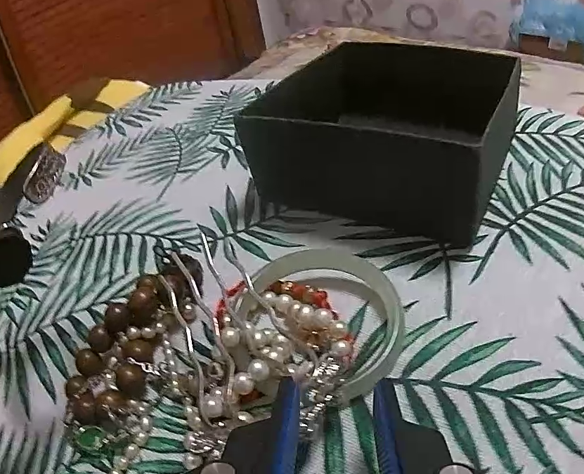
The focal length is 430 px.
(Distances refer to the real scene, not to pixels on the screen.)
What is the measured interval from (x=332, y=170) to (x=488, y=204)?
0.087 meters

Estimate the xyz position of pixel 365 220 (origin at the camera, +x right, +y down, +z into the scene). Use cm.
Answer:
(3.8, -0.9, 22.0)

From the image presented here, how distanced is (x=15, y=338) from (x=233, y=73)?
131.4 centimetres

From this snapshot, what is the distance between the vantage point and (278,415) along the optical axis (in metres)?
0.099

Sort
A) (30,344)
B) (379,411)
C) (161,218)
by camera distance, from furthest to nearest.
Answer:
(161,218), (30,344), (379,411)

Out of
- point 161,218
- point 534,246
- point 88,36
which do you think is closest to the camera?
point 534,246

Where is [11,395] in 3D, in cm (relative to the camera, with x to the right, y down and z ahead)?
(-15.4, 7.9, 18.6)

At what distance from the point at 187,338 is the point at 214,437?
0.176 ft

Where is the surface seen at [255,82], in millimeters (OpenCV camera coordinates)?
(-39, -156, 418)

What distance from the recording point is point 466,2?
168.7cm

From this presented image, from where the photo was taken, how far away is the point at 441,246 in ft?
0.656

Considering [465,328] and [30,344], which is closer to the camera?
[465,328]

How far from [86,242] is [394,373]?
0.724ft

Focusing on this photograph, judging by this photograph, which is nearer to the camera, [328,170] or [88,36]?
[328,170]

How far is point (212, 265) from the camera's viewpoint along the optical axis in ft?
0.739

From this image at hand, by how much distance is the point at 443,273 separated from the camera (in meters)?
0.187

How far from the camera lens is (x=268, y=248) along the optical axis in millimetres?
226

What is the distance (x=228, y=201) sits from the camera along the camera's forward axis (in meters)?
0.268

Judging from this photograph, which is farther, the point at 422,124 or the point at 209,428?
the point at 422,124

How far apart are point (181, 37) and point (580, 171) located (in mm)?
1193

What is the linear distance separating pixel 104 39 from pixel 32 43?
0.676 feet

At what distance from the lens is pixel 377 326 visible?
0.570 ft

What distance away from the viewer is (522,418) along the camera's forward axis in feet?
0.418
